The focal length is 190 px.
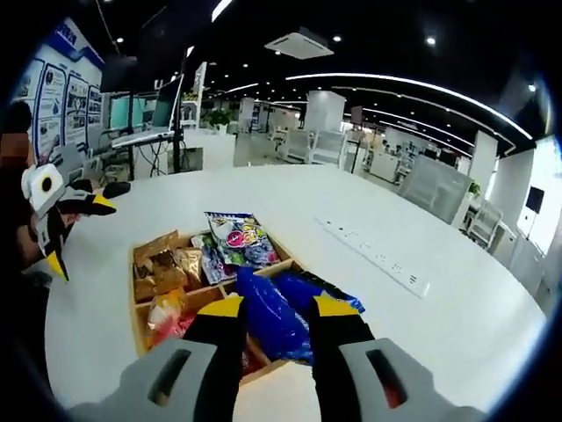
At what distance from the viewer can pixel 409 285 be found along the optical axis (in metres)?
0.254

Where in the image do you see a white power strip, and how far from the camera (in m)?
[374, 255], 0.328 m

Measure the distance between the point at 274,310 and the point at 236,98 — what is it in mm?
6312

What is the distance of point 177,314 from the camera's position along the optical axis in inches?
4.73

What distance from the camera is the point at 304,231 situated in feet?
1.227

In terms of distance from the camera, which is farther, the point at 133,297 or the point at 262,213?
the point at 262,213

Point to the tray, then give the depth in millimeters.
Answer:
[136,307], 122 millimeters

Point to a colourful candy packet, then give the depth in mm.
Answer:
(233, 237), 224 mm

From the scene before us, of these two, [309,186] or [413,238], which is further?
[309,186]

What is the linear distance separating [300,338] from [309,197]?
1.520 feet

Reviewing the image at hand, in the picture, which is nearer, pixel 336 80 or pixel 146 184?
pixel 146 184

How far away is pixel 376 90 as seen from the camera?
3.565 meters

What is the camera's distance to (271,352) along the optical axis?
11.3cm

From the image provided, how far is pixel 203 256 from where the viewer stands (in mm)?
206

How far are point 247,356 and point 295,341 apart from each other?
0.190 feet

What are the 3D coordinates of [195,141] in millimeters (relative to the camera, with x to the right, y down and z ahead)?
(-877, -763, 1704)

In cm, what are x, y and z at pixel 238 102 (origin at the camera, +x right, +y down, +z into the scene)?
(-128.5, -358.1, 504.2)

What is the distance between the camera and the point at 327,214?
45.8 cm

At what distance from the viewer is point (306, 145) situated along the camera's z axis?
3.016 metres

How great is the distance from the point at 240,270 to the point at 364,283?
7.93 inches
